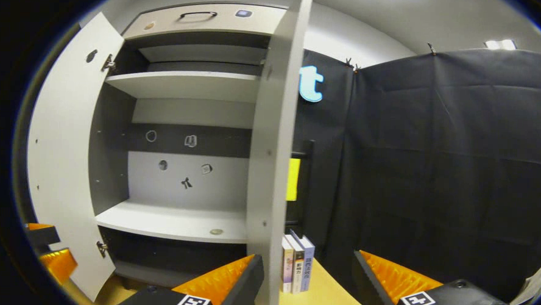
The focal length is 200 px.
**Question:** What is the Euclidean distance between the spot at pixel [297, 200] and the spot at pixel [213, 268]?
(A) 437 millimeters
(B) 269 millimeters
(C) 711 millimeters
**Answer:** (C)

**Question:** How do the spot at pixel [410, 257] and the spot at pixel [304, 125] compare, which is closer to the camera?
(A) the spot at pixel [410, 257]
(B) the spot at pixel [304, 125]
**Answer:** (A)

**Question:** what's the gap in depth from the spot at pixel [193, 263] to the spot at pixel [356, 108]
(A) 318 millimeters
(B) 634 millimeters
**Answer:** (B)

